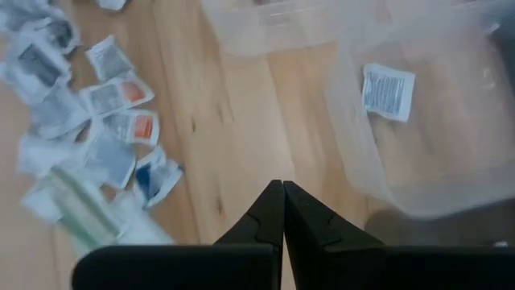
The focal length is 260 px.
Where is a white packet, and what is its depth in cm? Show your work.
Pixel: (133, 124)
Edge pixels: (103, 121), (159, 129)
Apparent size = √((159 - 103)² + (129 - 121)²) = 57 px
Physical size ≈ 5.1 cm
Depth = focal length · physical size / apparent size = 260 · 5.1 / 57 = 23.3 cm
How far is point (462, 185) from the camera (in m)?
0.235
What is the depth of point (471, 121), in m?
0.245
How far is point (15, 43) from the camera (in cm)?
23.2
